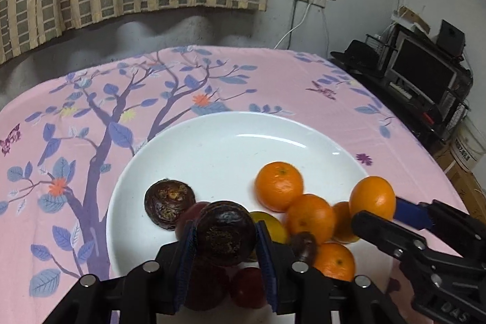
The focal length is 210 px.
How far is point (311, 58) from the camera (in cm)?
49.8
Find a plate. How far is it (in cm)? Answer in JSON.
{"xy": [297, 141], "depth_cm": 24.5}
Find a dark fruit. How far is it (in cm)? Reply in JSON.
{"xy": [226, 238], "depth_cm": 10.1}
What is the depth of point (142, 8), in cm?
55.9
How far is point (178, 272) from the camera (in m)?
0.079
